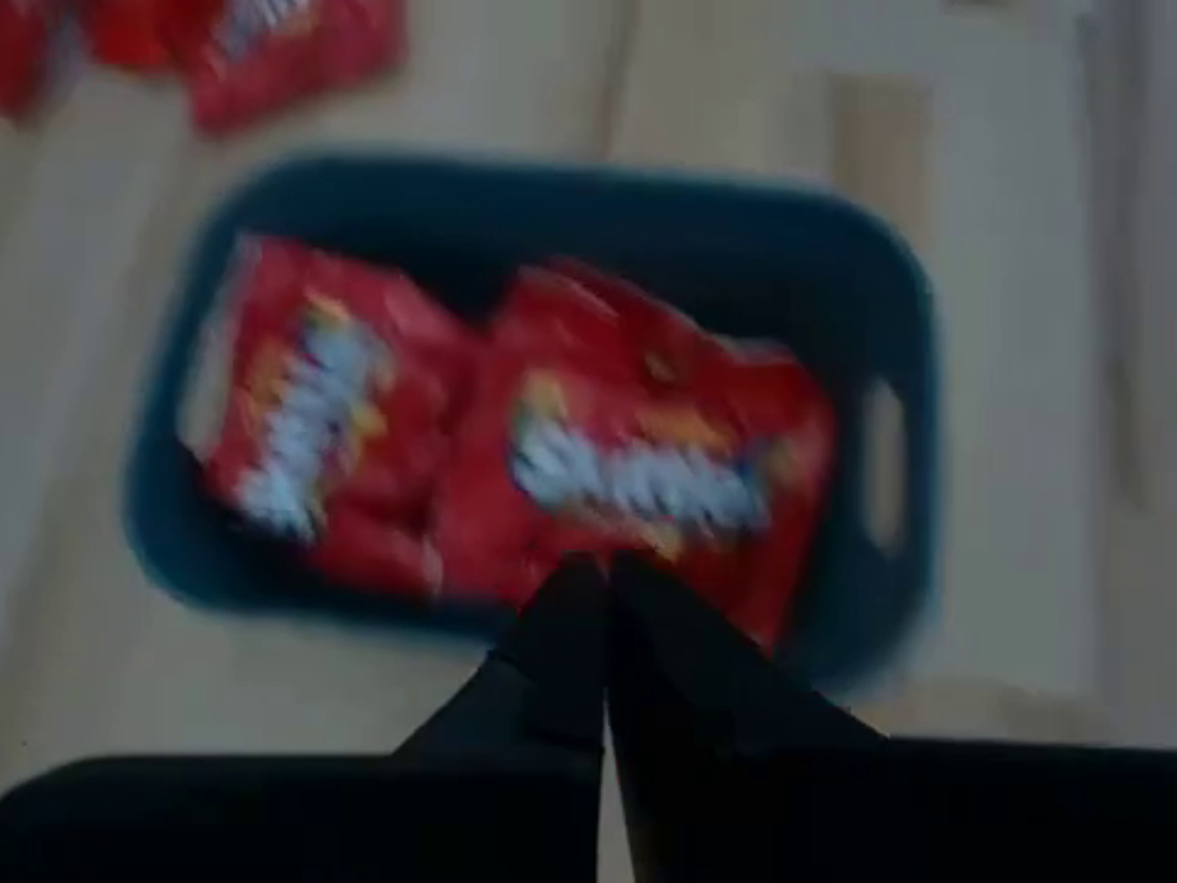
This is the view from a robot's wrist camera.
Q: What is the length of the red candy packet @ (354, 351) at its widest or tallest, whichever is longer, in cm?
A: 6.7cm
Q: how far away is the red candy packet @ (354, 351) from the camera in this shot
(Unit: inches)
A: 6.8in
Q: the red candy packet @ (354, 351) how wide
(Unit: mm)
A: 48mm
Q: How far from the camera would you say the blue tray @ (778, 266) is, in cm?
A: 17.5cm
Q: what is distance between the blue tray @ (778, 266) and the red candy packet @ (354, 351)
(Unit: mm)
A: 95mm
